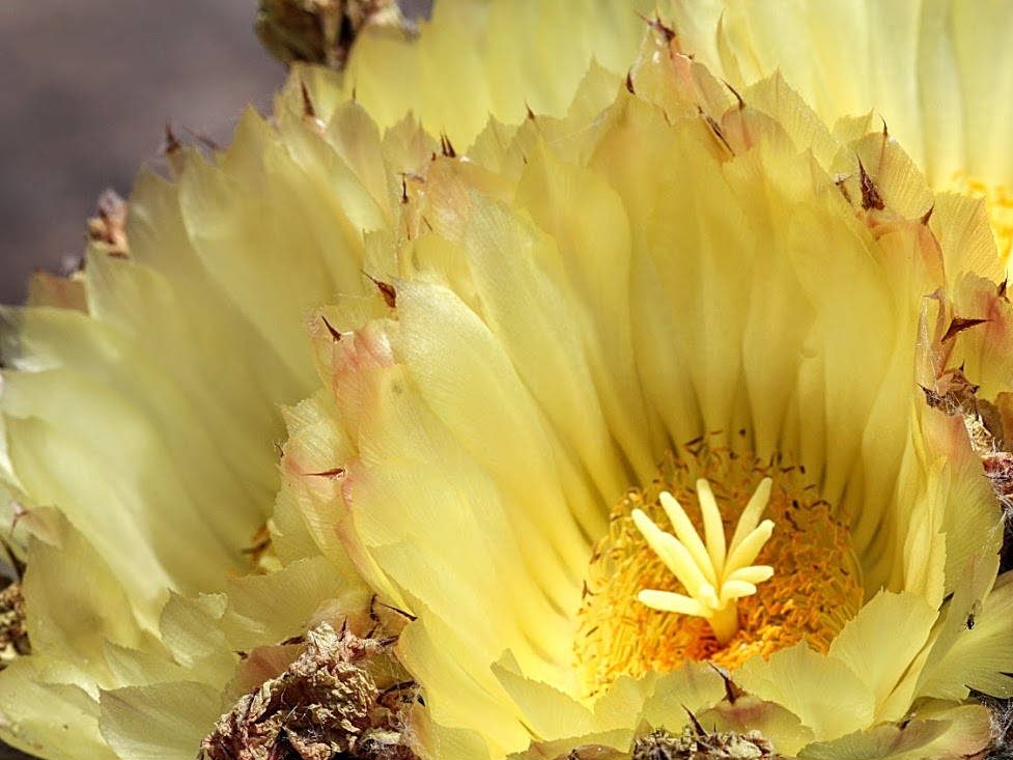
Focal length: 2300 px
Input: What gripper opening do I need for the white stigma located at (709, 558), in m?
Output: roughly 0.011 m
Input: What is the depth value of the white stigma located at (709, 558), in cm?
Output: Looks like 19.2 cm.
